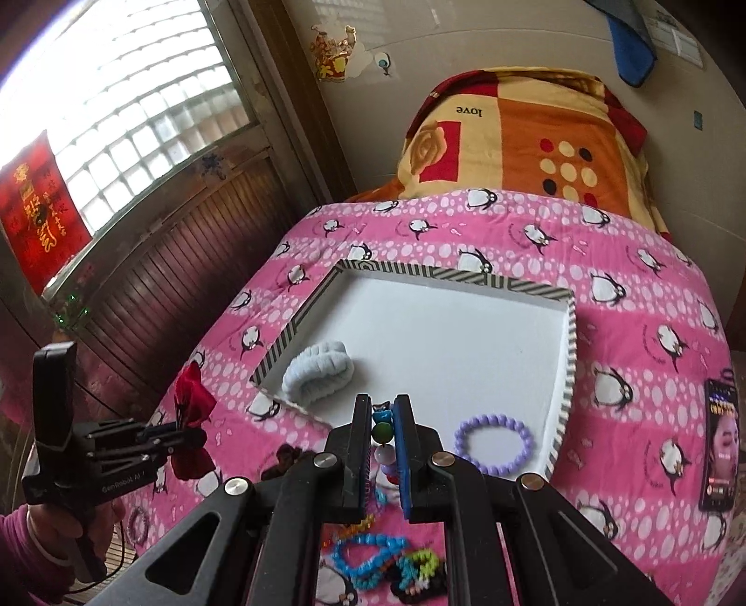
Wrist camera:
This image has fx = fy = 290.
[request] Would carrying the red bow hair clip to the pale blue scrunchie move it farther from the camera or closer to the camera?
[reply] Farther
[request] Horizontally, relative to the pale blue scrunchie, is the red bow hair clip left or right in the picture?
[reply] Left
[request] Suppose the fingers open to 84 millimetres. Is the pale blue scrunchie too wide to slip between them? Reply YES or NO.
[reply] NO
